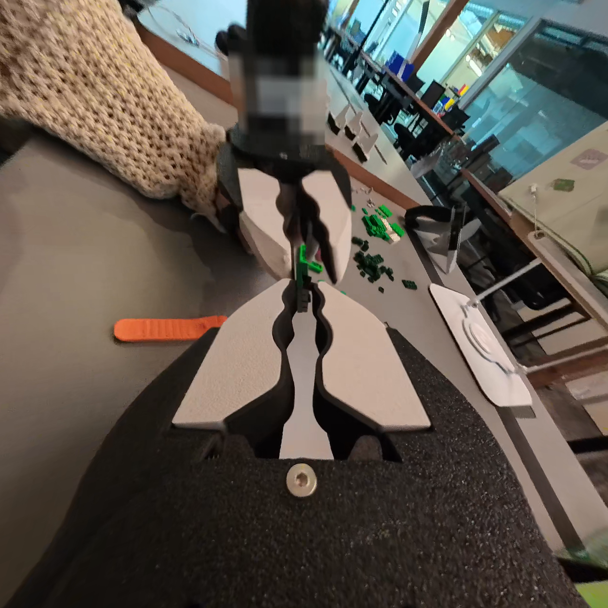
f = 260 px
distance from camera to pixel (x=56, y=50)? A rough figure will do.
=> 20 cm
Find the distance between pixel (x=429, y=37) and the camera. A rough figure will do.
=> 381 cm
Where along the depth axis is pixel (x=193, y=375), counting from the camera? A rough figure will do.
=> 8 cm
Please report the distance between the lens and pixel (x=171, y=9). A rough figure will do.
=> 47 cm
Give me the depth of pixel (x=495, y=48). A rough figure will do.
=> 433 cm
